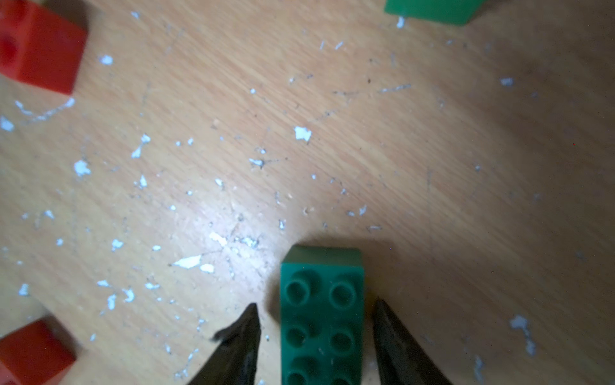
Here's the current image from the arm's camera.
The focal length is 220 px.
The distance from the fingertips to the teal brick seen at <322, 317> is 0.017 metres.
